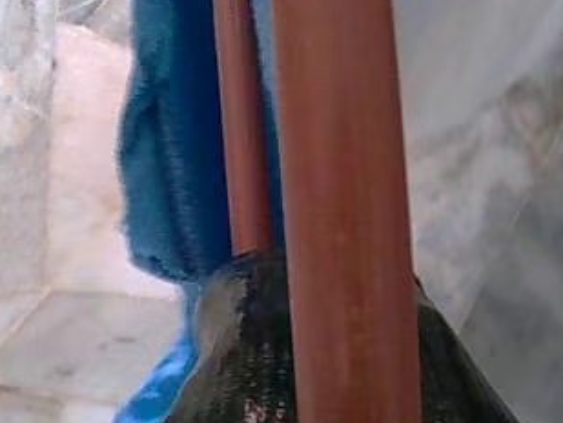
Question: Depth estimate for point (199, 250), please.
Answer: approx. 12.9 cm

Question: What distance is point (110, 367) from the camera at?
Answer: approx. 76.1 cm

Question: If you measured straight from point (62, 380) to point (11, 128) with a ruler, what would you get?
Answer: approx. 33.5 cm

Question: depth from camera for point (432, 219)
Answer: approx. 86.5 cm

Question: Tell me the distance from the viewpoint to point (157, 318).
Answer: approx. 79.1 cm

